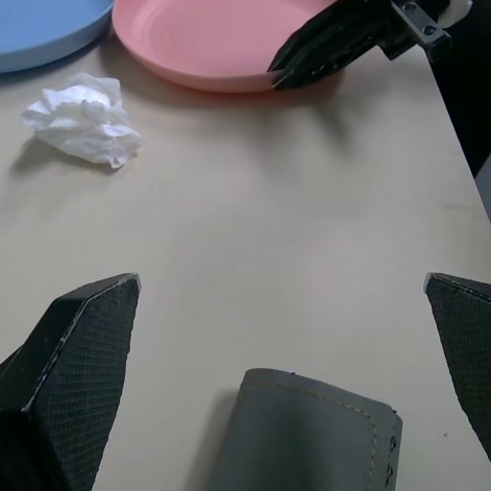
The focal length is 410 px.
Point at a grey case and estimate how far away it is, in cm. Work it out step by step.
Position in the image: (305, 438)
Opposite edges: (227, 433), (398, 453)
Apparent span = sqrt((398 - 227)^2 + (453 - 433)^2) = 172 px
True span ≈ 5.5 cm
Distance = focal length * true span / apparent span = 410 * 5.5 / 172 = 13.1 cm
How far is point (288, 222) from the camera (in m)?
0.223
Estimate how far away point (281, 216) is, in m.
0.225
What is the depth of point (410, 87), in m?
0.288
